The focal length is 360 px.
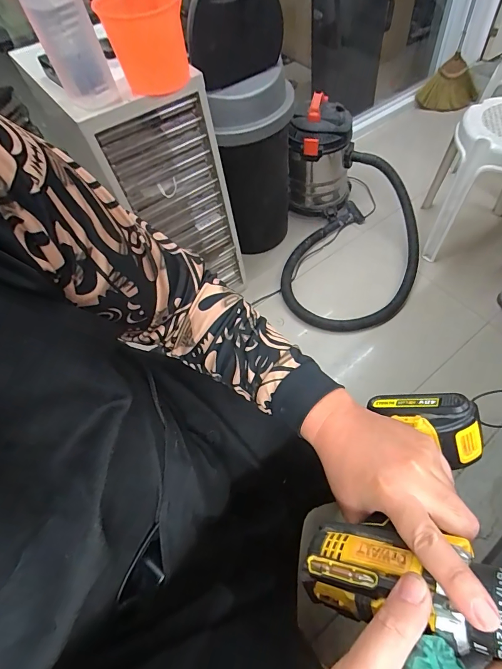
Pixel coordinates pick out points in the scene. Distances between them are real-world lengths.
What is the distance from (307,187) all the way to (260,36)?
56.2 cm

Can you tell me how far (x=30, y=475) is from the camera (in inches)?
10.23

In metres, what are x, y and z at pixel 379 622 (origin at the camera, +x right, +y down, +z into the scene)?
(0.073, 0.163, 0.187)

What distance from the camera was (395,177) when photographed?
4.398 feet

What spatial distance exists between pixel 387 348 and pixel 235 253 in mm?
617

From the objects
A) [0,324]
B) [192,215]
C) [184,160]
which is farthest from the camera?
[192,215]

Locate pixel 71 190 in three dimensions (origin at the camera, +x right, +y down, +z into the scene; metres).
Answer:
(-0.124, -0.101, 0.279)

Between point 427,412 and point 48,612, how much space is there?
0.34 metres

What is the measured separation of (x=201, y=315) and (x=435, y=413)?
0.26m

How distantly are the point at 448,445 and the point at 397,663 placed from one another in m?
0.20

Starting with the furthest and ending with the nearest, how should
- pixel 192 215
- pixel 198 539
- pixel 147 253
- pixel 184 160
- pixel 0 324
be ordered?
pixel 192 215 → pixel 184 160 → pixel 198 539 → pixel 147 253 → pixel 0 324

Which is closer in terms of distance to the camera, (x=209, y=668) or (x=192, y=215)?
(x=209, y=668)

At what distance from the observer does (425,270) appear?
52.36 inches

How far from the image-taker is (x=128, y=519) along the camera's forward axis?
33.7 cm

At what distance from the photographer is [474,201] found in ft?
4.78

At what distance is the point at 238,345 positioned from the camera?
1.259 ft

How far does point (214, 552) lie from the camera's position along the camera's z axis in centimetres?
41.5

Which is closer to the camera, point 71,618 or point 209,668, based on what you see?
point 71,618

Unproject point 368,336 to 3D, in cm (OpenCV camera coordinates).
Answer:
(42.7, 1.0, 122.9)

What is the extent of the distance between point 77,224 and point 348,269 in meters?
1.25

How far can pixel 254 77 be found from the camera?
99.3 centimetres

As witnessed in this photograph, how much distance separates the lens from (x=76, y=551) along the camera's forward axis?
0.27 meters

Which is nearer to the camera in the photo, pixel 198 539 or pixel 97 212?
pixel 97 212
